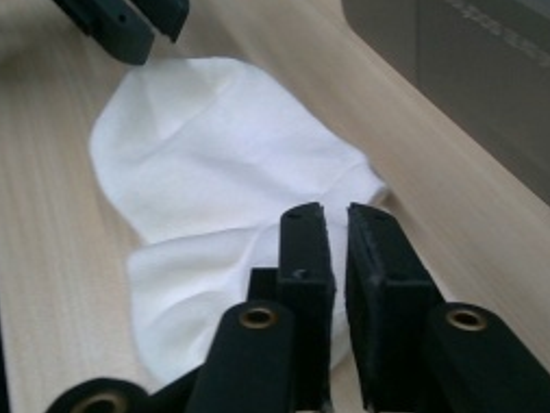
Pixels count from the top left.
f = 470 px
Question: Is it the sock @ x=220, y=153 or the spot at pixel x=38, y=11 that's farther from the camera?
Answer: spot at pixel x=38, y=11

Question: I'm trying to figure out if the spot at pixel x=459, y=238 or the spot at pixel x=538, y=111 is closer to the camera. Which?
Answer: spot at pixel x=538, y=111

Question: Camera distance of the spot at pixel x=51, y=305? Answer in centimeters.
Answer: 18.3

